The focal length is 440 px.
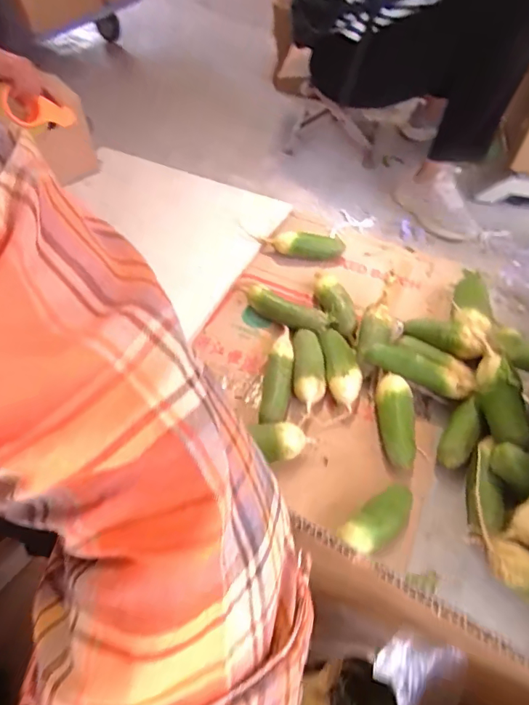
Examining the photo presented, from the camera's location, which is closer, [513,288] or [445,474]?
[445,474]

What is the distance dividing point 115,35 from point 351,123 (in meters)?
1.070

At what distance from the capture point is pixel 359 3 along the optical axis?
98.4cm

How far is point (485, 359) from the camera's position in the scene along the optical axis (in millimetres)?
735

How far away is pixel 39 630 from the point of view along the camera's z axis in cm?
15.5

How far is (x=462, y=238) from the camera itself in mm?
1113

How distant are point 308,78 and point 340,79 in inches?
4.17

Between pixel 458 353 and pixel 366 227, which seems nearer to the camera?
pixel 458 353

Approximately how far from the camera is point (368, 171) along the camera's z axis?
131.1 cm

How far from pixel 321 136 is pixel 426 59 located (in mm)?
344

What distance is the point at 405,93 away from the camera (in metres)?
1.123

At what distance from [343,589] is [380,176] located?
124.7 centimetres

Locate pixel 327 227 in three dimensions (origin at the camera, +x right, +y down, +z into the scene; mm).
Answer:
(157, -314, 1113)

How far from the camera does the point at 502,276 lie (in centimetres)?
101.9

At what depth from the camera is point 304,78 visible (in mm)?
1193

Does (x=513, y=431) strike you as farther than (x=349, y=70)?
No

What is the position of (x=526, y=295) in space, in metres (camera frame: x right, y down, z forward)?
(0.584, -0.127, 0.990)

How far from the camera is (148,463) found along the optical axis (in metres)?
0.133

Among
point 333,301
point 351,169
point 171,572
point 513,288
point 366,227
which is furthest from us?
point 351,169

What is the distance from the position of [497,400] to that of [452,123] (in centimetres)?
101.1

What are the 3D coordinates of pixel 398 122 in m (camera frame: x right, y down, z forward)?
(0.442, -0.758, 1.464)

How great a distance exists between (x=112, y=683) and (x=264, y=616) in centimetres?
5.3

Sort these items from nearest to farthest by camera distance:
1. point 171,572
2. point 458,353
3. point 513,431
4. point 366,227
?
point 171,572 → point 513,431 → point 458,353 → point 366,227
